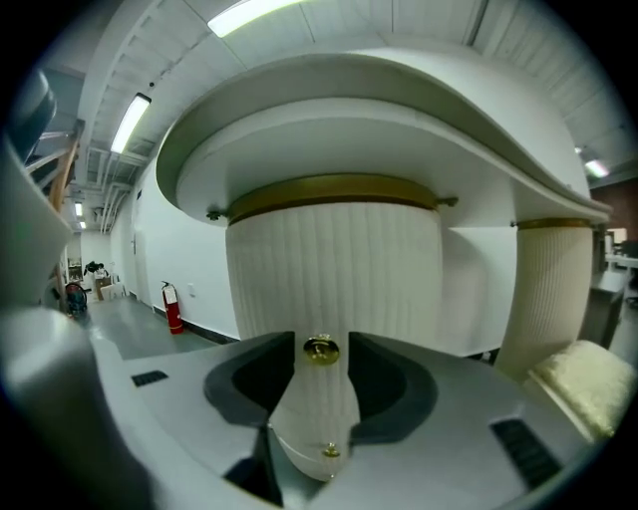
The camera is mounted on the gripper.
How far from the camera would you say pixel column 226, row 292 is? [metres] From where the picture was taken, pixel column 226, row 292 is about 0.838 m away.
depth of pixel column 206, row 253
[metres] In camera coordinates, pixel column 206, row 253 has a depth of 0.870 m.
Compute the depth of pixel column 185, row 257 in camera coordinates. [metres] The range from the camera to pixel column 185, row 257 is 0.949 m.
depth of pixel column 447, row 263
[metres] In this image, the depth of pixel column 447, row 263 is roughly 0.504 m.
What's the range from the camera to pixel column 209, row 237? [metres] The z-distance from the camera to pixel column 209, row 237 is 0.854 m.
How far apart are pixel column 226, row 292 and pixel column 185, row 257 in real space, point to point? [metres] The distance from pixel column 226, row 292 to pixel column 185, row 257 is 0.531 m.
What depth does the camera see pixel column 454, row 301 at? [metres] Seen from the camera, pixel column 454, row 301 lies at a depth of 0.496 m.
